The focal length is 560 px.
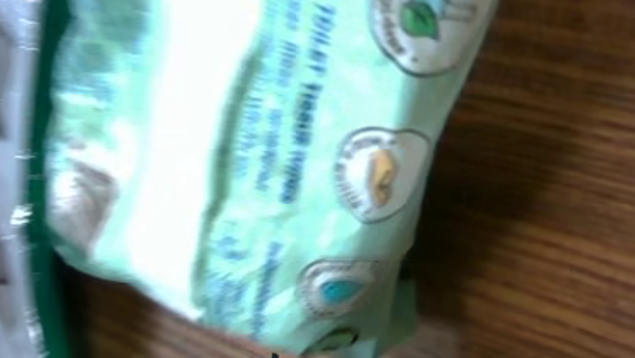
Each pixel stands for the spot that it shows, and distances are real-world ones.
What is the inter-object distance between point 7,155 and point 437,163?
0.259 feet

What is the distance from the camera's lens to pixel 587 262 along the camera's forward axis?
8.3 cm

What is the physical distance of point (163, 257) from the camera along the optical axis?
84 mm

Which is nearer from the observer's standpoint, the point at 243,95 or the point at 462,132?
the point at 243,95

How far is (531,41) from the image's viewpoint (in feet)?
0.253

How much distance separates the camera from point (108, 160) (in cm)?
9.1

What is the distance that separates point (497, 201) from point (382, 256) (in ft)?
0.080

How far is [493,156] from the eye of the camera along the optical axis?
0.085 m

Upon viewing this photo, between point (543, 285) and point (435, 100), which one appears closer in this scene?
point (435, 100)

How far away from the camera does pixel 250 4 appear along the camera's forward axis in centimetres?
6.1

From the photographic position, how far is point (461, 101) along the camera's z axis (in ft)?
0.279

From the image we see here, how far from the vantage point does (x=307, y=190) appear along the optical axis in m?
0.069

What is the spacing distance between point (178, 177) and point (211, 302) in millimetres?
20

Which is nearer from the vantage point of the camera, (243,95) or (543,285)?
(243,95)

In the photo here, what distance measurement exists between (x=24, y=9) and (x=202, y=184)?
0.155 feet

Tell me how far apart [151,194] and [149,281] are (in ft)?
0.052

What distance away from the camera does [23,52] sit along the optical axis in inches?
3.78

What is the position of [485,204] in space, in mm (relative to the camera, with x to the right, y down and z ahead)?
(27, 4, 89)

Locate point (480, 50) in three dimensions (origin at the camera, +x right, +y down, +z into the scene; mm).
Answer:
(24, -19, 81)

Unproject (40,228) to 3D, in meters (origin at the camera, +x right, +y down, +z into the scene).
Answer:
(-0.054, 0.010, 0.112)
